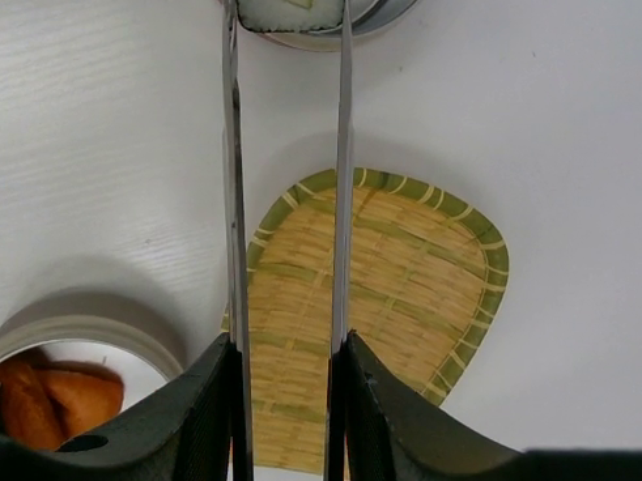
Give me the direct distance from the surface at <391, 17> to the surface at <149, 136>. Answer in cm.
~14 cm
Please identify which of the surface at <391, 17> and the surface at <611, 86> is nearest the camera.
The surface at <391, 17> is nearer the lens.
what depth is the surface at <507, 115> at
Answer in cm.
Close to 32 cm.
Camera distance of the surface at <149, 136>? Answer in cm.
It's roughly 27 cm from the lens.
What is the depth value of the surface at <304, 98>? Answer in cm.
Maybe 28 cm.
What's the depth to the surface at <411, 360>? Answer in cm.
Estimated at 34 cm.
distance camera the surface at <518, 203>
Answer in cm.
Looks like 35 cm.
